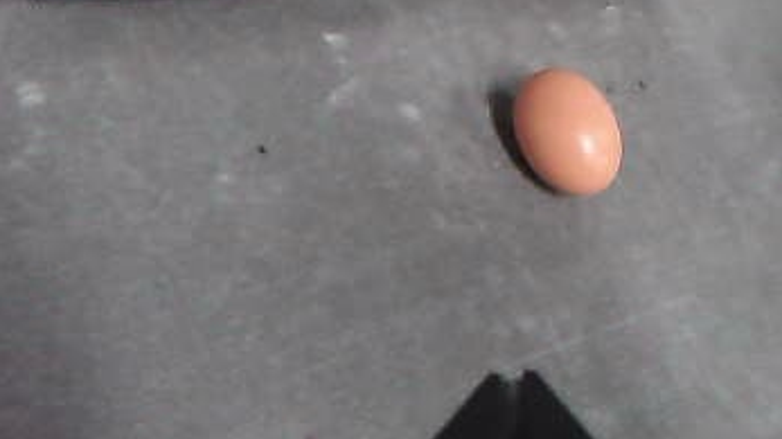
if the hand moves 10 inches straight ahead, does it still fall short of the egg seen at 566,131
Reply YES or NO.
YES.
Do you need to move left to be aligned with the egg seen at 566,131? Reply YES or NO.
NO.
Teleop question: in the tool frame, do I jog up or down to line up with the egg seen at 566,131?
Down.
